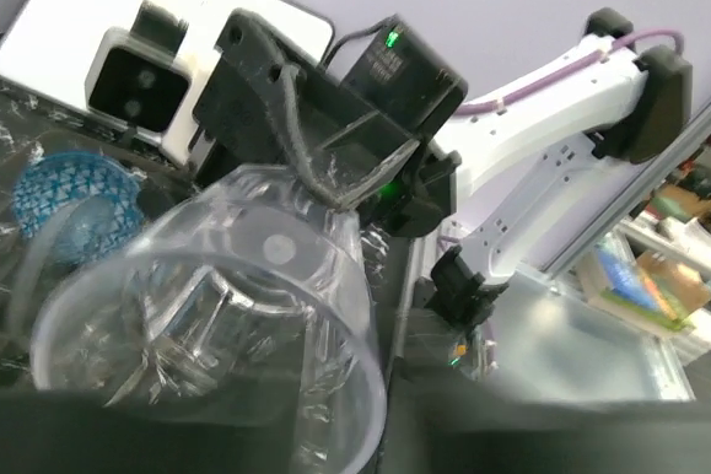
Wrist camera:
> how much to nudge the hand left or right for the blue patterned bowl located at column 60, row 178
The sideways correction needed to align the end effector with the blue patterned bowl located at column 60, row 178 is 11.6 inches to the left.
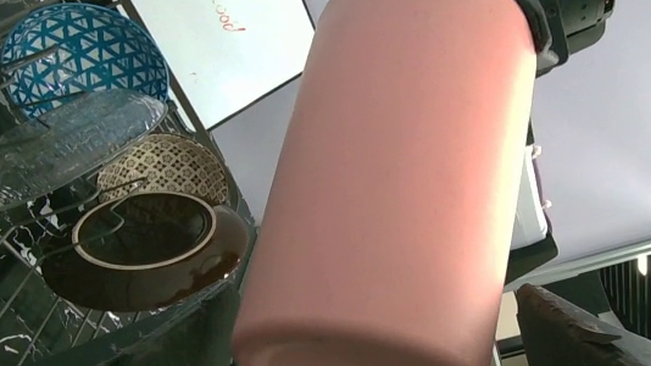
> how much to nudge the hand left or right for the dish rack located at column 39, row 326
The sideways correction needed to align the end effector with the dish rack located at column 39, row 326 is 10.8 inches to the left.
